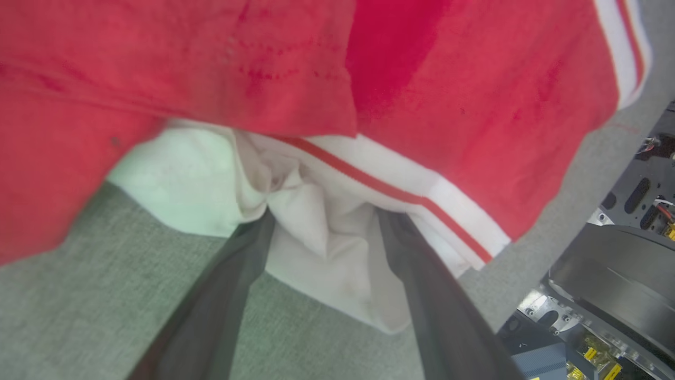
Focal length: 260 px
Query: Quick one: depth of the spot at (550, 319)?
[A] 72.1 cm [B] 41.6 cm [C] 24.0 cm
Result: B
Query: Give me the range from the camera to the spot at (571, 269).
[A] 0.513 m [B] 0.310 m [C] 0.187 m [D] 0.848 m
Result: B
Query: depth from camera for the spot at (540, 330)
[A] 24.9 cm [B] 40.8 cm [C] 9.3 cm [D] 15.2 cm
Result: B
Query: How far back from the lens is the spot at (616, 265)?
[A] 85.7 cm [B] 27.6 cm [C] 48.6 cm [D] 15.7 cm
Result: B
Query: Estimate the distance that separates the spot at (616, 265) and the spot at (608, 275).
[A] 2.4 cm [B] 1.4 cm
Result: B
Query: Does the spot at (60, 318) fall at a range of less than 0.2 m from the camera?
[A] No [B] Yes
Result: B
